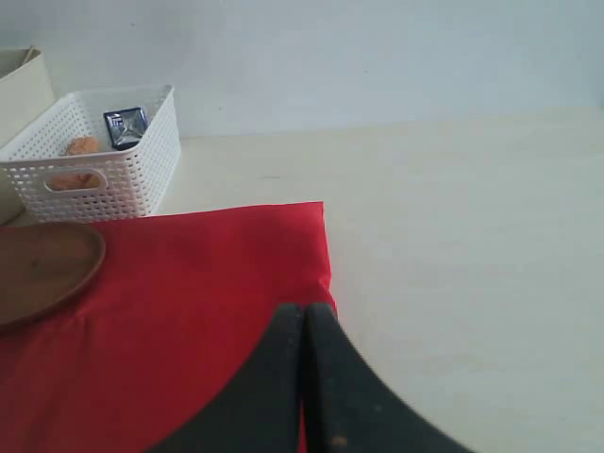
3D distance between the spot at column 350, row 221 and the spot at column 228, row 343: 19 centimeters.
the spot at column 350, row 221 distance from viewpoint: 48 centimeters.
line length the spot at column 217, row 80 to the spot at column 444, row 293: 43 centimeters.
